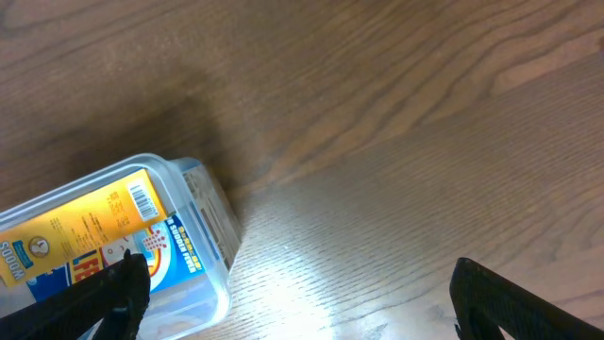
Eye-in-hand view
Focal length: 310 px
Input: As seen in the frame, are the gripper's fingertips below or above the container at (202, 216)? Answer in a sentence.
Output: The gripper's fingertips appear below the container at (202, 216) in the frame.
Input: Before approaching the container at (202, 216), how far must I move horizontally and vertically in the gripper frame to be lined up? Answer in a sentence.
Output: It's 7.5 centimetres to the left and 6.0 centimetres down in the gripper's frame.
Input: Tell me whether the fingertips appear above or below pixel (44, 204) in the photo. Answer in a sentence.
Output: In the photo, the fingertips are below pixel (44, 204).
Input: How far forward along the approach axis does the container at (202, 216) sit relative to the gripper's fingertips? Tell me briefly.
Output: Estimated 12.7 centimetres.
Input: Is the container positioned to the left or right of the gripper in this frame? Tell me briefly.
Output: Easy: left.
